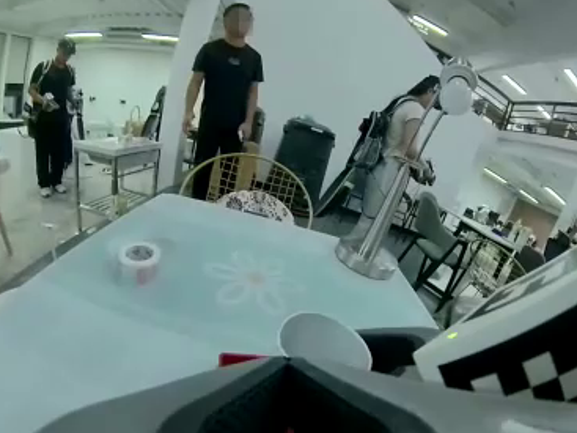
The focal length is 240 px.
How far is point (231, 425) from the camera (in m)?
0.066
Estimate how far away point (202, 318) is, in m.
0.271
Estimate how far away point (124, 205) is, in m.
1.661
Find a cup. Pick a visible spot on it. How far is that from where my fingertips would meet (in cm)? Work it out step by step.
Where the fingertips would meet: pixel (300, 349), depth: about 11.0 cm
Cup: pixel (315, 337), depth: about 19.9 cm
Ahead = object depth - fingertip depth = 19.9 - 11.0 = 8.9 cm
Right of the fingertips: about 2.0 cm
Down from the fingertips: about 3.3 cm
Distance = sqrt(ahead^2 + right^2 + down^2) = sqrt(8.9^2 + 2.0^2 + 3.3^2) = 9.7 cm
